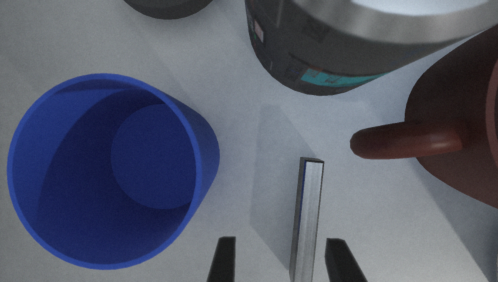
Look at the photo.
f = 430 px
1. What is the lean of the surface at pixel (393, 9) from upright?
89°
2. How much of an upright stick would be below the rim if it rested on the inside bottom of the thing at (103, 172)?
7.1 cm
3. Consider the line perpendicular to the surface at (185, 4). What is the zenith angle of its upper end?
89°
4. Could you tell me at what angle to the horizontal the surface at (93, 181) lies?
88°
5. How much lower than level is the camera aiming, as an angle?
88°
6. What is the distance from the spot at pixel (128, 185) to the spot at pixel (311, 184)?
8.0 cm
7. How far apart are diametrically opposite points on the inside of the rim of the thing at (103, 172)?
5.1 cm
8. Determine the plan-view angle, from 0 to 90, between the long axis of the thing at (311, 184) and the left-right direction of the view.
84°
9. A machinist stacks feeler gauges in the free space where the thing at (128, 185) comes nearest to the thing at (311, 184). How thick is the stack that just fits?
3.6 cm
